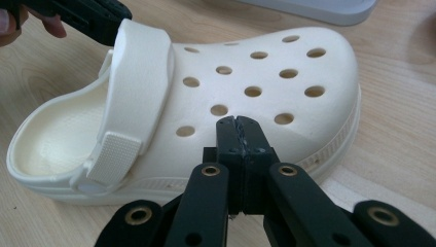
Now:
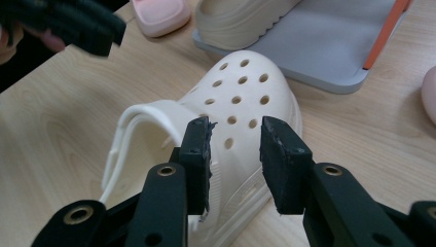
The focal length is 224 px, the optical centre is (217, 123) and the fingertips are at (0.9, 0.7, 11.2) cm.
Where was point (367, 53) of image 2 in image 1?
out of view
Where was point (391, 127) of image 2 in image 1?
[400, 55]
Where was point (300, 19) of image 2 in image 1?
out of view
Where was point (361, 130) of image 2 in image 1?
[367, 60]
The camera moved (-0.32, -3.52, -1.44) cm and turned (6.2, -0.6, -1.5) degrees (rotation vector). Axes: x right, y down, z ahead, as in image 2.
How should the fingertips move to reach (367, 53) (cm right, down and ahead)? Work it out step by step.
Same point in image 1: out of view, so can't triangulate
Depth ≈ 23.9 cm
Right of the camera ≈ 16.2 cm
Down from the camera ≈ -7.6 cm
From the fingertips = (right, down, depth) - fingertips = (16.2, -7.6, 23.9) - (0.9, 0.7, 11.2) = (15.3, -8.3, 12.7) cm
Between the fingers? no
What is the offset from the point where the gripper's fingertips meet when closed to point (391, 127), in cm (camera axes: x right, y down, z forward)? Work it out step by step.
Same point in image 1: (400, 55)
Lens distortion: small
Without the rotation = (400, 55) rotated by (-6.2, 0.6, 1.5) degrees = (401, 85)
Disparity in y = 85 - 127 = -42 px
Pixels from centre = 85 - 123 = -38 px
Depth = (focal length * move down - pixels from centre * move ahead) / disparity = (224 * (-3.52) - (-38) * (-1.44)) / (-42) = (-788.48 - 54.72) / (-42) = -843.2 / (-42) = 20.1 cm
Right of the camera ≈ 15.8 cm
Down from the camera ≈ 0.4 cm
From the fingertips = (right, down, depth) - fingertips = (15.8, 0.4, 20.1) - (0.9, 0.7, 11.2) = (14.9, -0.3, 8.9) cm
Between the fingers? no
